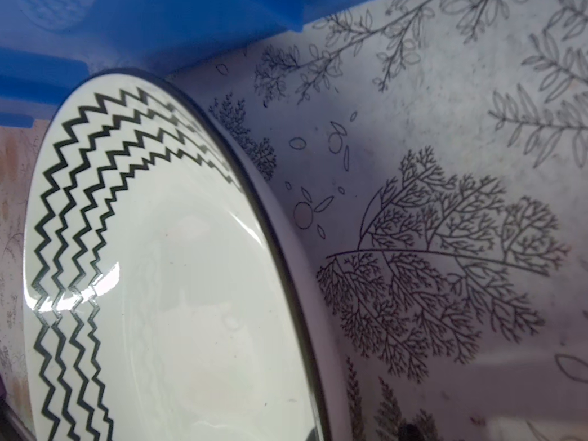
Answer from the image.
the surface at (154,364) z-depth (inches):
7.5
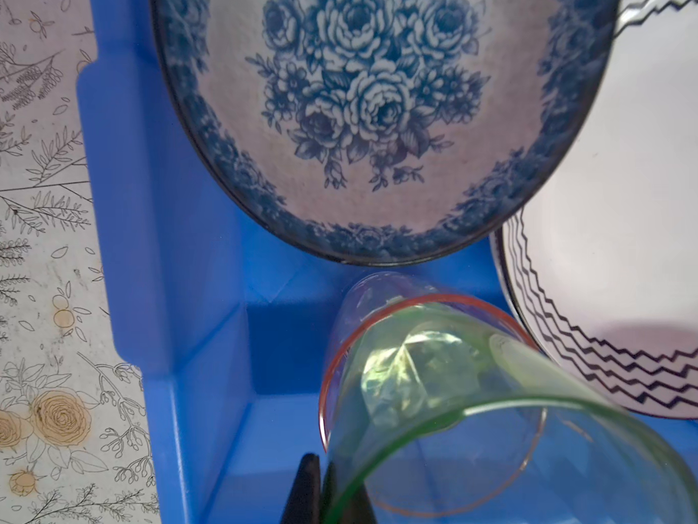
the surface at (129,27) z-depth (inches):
3.8
